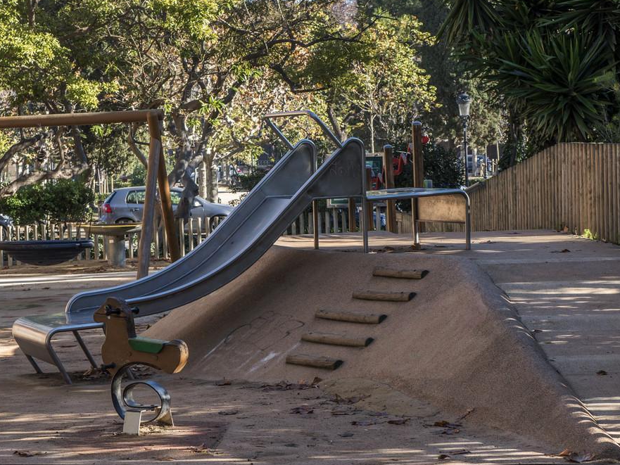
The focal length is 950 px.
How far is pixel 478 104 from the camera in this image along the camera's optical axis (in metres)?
47.7

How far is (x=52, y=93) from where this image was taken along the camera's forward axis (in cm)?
2219

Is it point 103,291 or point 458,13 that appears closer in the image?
point 103,291

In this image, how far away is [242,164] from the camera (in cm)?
6187

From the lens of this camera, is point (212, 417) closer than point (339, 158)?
Yes

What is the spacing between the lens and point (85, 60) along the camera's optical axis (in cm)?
2297

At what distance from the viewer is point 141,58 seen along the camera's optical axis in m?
23.6

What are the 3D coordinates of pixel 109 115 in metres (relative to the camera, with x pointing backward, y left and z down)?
(-12.22, 2.59, -1.52)

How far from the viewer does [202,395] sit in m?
7.72

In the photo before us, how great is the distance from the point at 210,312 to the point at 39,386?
2.45 metres

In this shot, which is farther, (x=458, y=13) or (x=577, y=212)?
(x=458, y=13)

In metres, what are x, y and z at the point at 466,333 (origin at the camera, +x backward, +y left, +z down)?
(-7.61, -1.25, 0.81)

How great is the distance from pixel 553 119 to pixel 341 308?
25.6 feet

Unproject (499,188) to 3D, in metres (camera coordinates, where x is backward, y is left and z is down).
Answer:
(-16.46, -3.26, -0.75)

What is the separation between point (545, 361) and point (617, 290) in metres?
2.00

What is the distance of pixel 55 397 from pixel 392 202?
25.5 feet

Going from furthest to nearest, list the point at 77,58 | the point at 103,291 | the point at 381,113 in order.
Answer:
1. the point at 381,113
2. the point at 77,58
3. the point at 103,291

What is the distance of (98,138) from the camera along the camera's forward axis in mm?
30178

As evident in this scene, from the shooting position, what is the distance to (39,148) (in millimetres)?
29488

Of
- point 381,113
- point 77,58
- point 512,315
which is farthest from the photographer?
point 381,113

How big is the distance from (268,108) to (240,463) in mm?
28963

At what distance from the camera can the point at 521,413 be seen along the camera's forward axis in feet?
20.7

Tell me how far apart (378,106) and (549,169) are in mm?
29308
